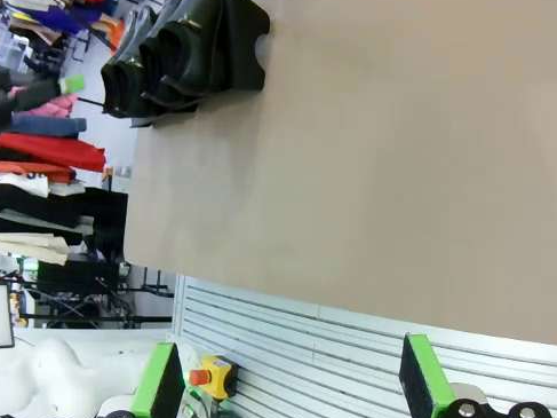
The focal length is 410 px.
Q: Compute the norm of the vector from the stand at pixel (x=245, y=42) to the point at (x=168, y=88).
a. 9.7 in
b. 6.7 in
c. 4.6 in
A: b.
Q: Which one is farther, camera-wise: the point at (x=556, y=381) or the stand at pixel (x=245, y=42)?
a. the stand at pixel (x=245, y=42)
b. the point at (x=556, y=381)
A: a.
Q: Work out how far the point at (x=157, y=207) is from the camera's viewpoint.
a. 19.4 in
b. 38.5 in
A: b.
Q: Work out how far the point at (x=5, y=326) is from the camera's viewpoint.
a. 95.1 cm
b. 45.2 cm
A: a.
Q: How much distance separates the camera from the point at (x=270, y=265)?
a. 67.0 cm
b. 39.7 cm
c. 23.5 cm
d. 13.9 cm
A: a.
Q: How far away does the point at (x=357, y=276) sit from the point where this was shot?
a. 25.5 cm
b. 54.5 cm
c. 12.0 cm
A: b.
